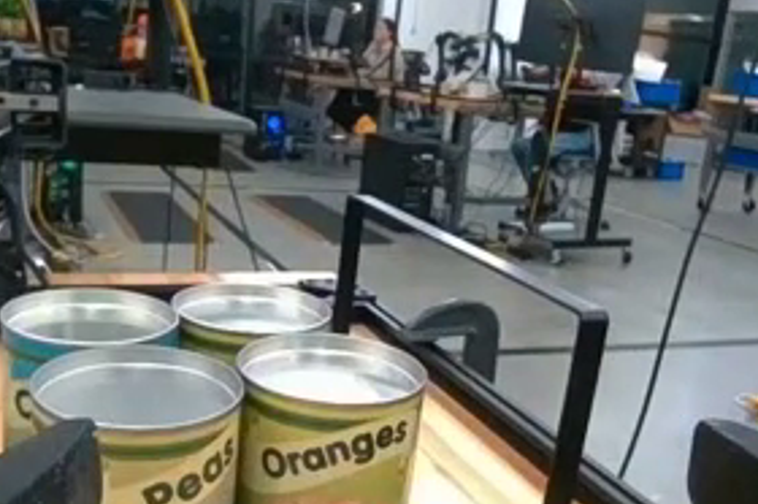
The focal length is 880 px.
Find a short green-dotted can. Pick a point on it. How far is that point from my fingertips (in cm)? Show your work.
Where the fingertips would meet: at (412, 451), depth: about 10.9 cm
Short green-dotted can: at (234, 312), depth: about 37.4 cm
Ahead = object depth - fingertip depth = 37.4 - 10.9 = 26.5 cm
Right of the fingertips: about -5.0 cm
Down from the fingertips: about -1.4 cm
Straight-line distance = sqrt(ahead^2 + right^2 + down^2) = sqrt(26.5^2 + (-5.0)^2 + (-1.4)^2) = 27.0 cm
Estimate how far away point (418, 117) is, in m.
4.743
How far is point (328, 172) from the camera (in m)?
5.040
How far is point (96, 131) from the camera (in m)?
1.051
